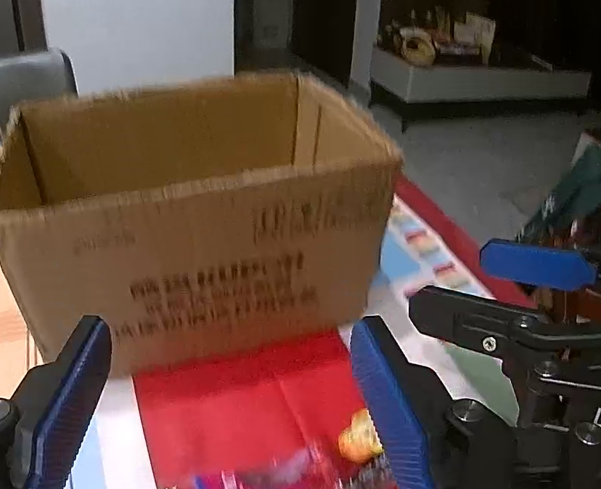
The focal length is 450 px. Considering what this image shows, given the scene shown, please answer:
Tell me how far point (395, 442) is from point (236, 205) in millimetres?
158

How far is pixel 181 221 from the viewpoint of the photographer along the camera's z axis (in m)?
0.216

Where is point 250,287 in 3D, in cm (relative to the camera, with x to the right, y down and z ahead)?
(-3.0, 2.6, 26.8)

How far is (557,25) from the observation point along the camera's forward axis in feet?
8.566

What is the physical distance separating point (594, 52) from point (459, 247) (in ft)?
12.050

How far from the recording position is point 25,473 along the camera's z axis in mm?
60

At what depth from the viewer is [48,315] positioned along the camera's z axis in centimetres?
22.0

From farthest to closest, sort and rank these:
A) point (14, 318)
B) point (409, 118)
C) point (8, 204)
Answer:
point (409, 118) > point (14, 318) > point (8, 204)

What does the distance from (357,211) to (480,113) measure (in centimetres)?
278.6

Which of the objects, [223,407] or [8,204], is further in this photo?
[223,407]

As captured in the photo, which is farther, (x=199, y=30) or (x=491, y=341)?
(x=199, y=30)

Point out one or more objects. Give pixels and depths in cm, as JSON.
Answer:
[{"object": "orange-yellow snack", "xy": [359, 436], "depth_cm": 25.8}, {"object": "open-topped cardboard box", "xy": [192, 221], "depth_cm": 21.9}]

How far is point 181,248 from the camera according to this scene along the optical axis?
227 millimetres

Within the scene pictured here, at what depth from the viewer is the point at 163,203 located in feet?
0.673

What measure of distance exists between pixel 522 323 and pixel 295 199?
14.2cm

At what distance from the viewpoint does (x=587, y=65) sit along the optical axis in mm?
2889

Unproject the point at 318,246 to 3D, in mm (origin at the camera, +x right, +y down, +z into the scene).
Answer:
(11, 1, 268)

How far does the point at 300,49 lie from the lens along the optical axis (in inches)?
130.30
